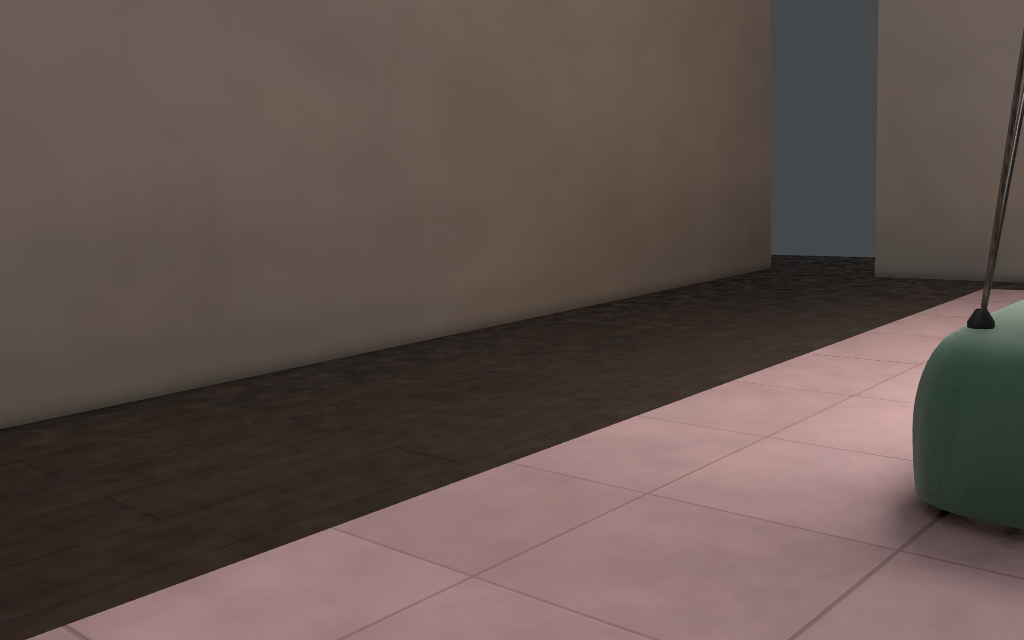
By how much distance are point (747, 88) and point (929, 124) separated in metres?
0.639

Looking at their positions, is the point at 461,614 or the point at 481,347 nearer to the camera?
the point at 461,614

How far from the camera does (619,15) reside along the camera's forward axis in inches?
111.29

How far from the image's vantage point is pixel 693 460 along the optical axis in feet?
4.218

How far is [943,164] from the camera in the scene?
3.025 meters

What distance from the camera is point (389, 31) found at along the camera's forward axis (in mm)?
2194

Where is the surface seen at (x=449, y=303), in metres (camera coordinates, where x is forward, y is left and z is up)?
(2.394, 0.155, 0.041)

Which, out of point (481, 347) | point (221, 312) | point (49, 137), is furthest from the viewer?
point (481, 347)

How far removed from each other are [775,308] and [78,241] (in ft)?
5.719

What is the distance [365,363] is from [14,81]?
33.63 inches

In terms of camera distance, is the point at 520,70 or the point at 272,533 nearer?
the point at 272,533

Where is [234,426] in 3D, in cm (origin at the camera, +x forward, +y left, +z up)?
(158.8, 45.6, -17.5)

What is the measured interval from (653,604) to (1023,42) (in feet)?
2.291

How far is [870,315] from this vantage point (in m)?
2.438

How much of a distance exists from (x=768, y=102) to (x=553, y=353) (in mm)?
1863

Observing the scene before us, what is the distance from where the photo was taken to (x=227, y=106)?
1.905m

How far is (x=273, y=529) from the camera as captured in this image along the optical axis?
1.107 m

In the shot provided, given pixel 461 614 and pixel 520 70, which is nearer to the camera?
pixel 461 614

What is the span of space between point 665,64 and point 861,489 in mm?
2125

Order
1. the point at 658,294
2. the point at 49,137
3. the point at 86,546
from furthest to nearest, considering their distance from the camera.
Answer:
the point at 658,294
the point at 49,137
the point at 86,546

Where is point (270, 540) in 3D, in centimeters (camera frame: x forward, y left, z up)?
(107.3, 26.8, -24.5)

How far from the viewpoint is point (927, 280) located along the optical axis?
10.095ft

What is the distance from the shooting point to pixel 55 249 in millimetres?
1678
